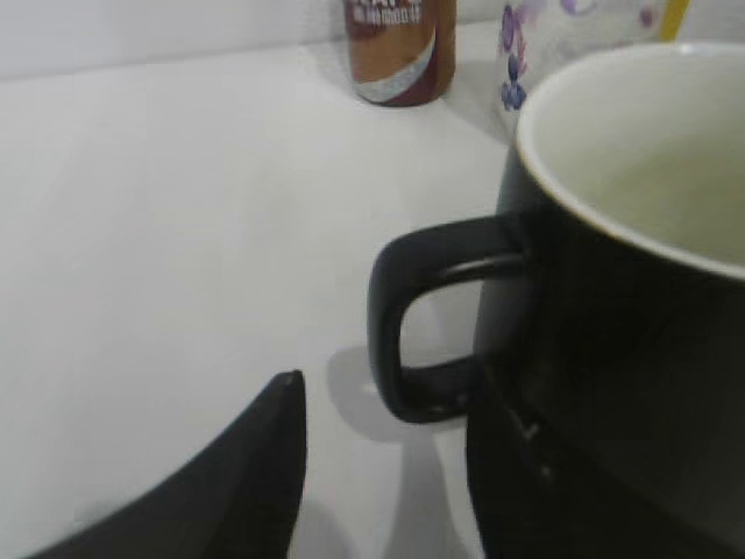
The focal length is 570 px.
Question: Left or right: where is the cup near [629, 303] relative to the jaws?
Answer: right

